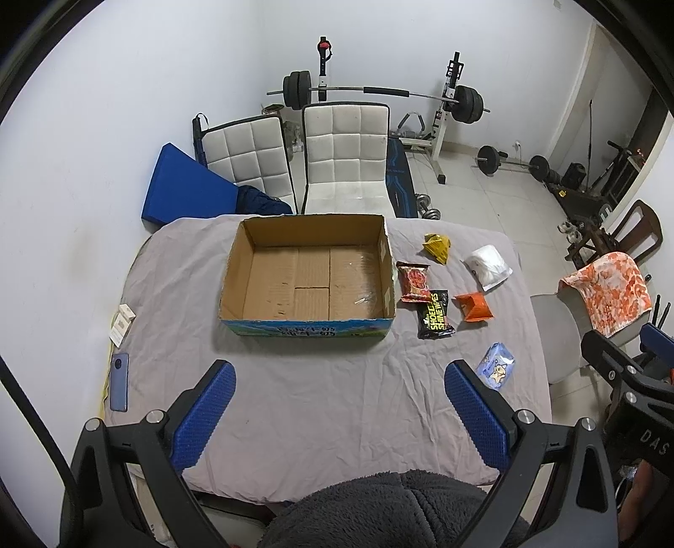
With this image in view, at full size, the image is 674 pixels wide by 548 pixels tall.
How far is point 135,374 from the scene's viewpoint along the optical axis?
0.45 meters

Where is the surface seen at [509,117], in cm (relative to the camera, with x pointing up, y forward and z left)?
(162.4, 166.8, -165.1)

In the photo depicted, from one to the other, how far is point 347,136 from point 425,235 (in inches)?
26.98

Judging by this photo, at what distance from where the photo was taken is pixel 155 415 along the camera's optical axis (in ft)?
0.21

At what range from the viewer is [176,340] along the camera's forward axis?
1.655ft

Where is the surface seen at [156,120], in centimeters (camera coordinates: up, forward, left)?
(56.8, 57.7, 62.4)

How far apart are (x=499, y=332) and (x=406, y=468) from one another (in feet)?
1.22

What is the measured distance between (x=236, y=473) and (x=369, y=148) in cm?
127.2

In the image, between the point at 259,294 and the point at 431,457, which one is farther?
the point at 259,294

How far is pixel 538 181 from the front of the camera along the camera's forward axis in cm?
206.2

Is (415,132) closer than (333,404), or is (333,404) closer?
(333,404)

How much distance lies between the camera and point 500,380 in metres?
0.46

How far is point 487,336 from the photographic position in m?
0.52

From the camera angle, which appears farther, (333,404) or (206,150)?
(206,150)

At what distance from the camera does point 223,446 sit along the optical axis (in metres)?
0.40

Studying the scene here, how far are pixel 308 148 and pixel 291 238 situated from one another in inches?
26.66

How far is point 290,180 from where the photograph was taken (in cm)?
112.9
